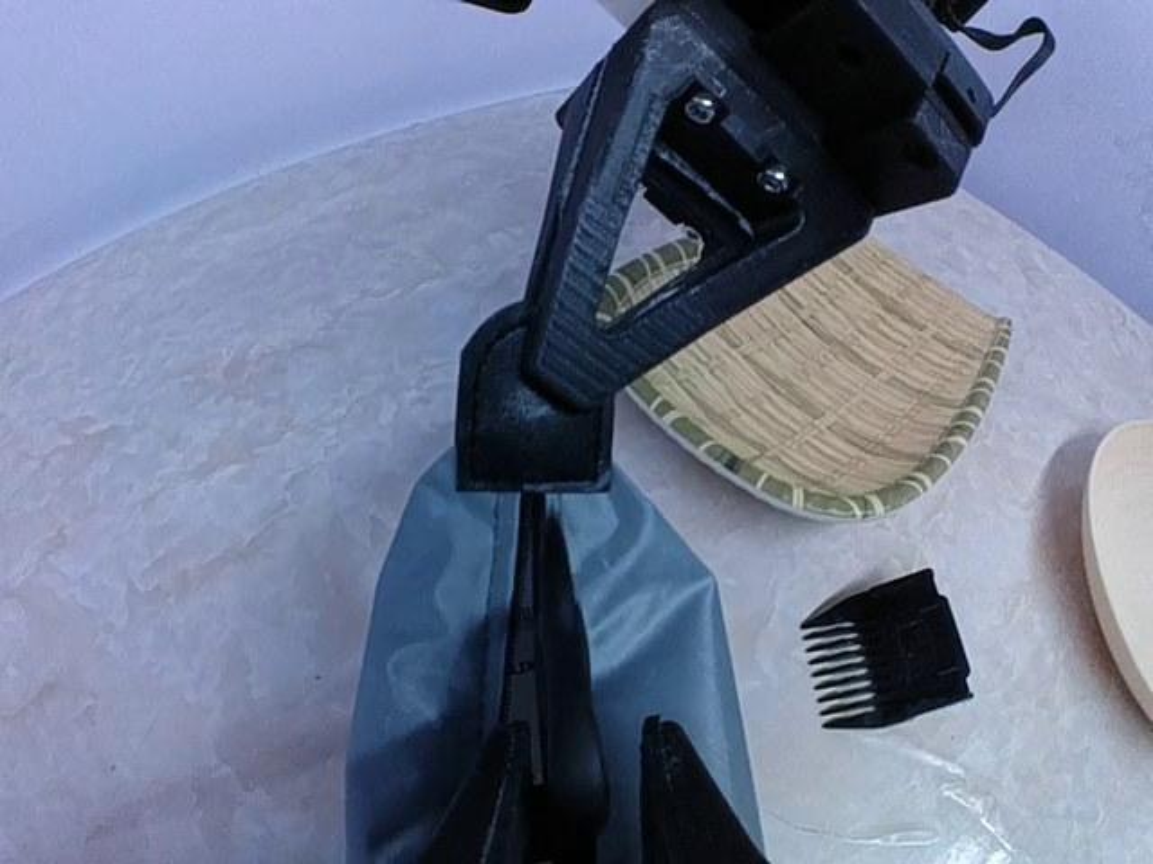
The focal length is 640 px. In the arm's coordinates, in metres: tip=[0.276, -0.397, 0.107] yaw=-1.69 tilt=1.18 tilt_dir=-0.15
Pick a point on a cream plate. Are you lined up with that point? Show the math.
Cream plate: pixel (1126, 558)
Going straight down, the gripper lands at: (586, 747)
Offset right in the picture ~ 0.263 m
Offset up in the picture ~ 0.073 m
Picture right, in the arm's axes = (cos(yaw), sin(yaw)) = (cos(-1.69), sin(-1.69)) = (-0.119, -0.993)
Picture up, in the arm's axes = (-sin(yaw), cos(yaw)) = (0.993, -0.119)
Move = offset right * picture right + offset up * picture up = 0.263 * (-0.119, -0.993) + 0.073 * (0.993, -0.119) = (0.041, -0.270) m
Target = tip + move = (0.276, -0.397) + (0.041, -0.270) = (0.317, -0.667) m
Length of the move = sqrt(0.041**2 + (-0.270)**2) = 0.273 m
Lined up (within 0.02 m)? 0.273 >= 0.02, so no
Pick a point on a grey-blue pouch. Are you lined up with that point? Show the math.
Grey-blue pouch: pixel (433, 611)
Going straight down, the gripper lands at: (586, 747)
Offset right in the picture ~ -0.027 m
Offset up in the picture ~ 0.026 m
Picture right, in the arm's axes = (cos(yaw), sin(yaw)) = (cos(-1.69), sin(-1.69)) = (-0.119, -0.993)
Picture up, in the arm's axes = (-sin(yaw), cos(yaw)) = (0.993, -0.119)
Move = offset right * picture right + offset up * picture up = -0.027 * (-0.119, -0.993) + 0.026 * (0.993, -0.119) = (0.029, 0.024) m
Target = tip + move = (0.276, -0.397) + (0.029, 0.024) = (0.305, -0.373) m
Length of the move = sqrt(0.029**2 + 0.024**2) = 0.038 m
Lined up (within 0.02 m)? 0.038 >= 0.02, so no
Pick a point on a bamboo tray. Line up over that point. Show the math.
Bamboo tray: pixel (847, 396)
Going straight down, the gripper lands at: (586, 747)
Offset right in the picture ~ 0.130 m
Offset up in the picture ~ 0.170 m
Picture right, in the arm's axes = (cos(yaw), sin(yaw)) = (cos(-1.69), sin(-1.69)) = (-0.119, -0.993)
Picture up, in the arm's axes = (-sin(yaw), cos(yaw)) = (0.993, -0.119)
Move = offset right * picture right + offset up * picture up = 0.130 * (-0.119, -0.993) + 0.170 * (0.993, -0.119) = (0.153, -0.149) m
Target = tip + move = (0.276, -0.397) + (0.153, -0.149) = (0.429, -0.546) m
Length of the move = sqrt(0.153**2 + (-0.149)**2) = 0.214 m
Lined up before the move (within 0.02 m)? 0.214 >= 0.02, so no
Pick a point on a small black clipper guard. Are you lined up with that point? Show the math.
Small black clipper guard: pixel (887, 648)
Going straight down, the gripper lands at: (586, 747)
Offset right in the picture ~ 0.111 m
Offset up in the picture ~ 0.048 m
Picture right, in the arm's axes = (cos(yaw), sin(yaw)) = (cos(-1.69), sin(-1.69)) = (-0.119, -0.993)
Picture up, in the arm's axes = (-sin(yaw), cos(yaw)) = (0.993, -0.119)
Move = offset right * picture right + offset up * picture up = 0.111 * (-0.119, -0.993) + 0.048 * (0.993, -0.119) = (0.034, -0.116) m
Target = tip + move = (0.276, -0.397) + (0.034, -0.116) = (0.310, -0.513) m
Length of the move = sqrt(0.034**2 + (-0.116)**2) = 0.121 m
Lined up (within 0.02 m)? 0.121 >= 0.02, so no
